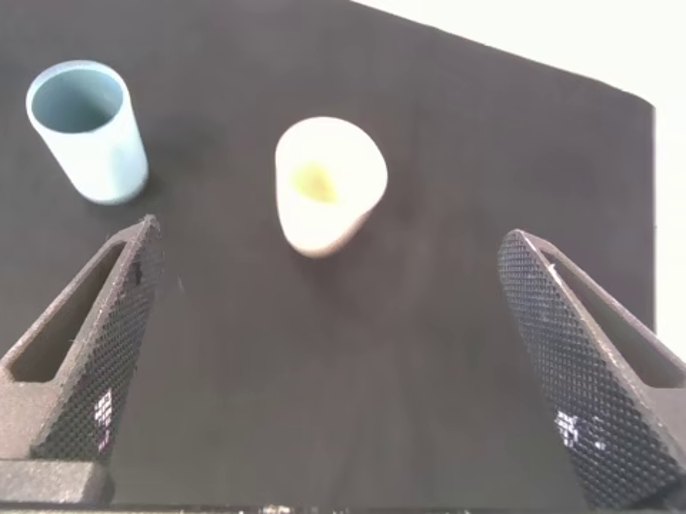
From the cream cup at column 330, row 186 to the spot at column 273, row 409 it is 18.7cm.
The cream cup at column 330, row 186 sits 38.9cm from the camera.
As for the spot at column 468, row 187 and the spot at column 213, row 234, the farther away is the spot at column 468, row 187.
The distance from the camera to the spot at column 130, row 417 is 33.7cm.
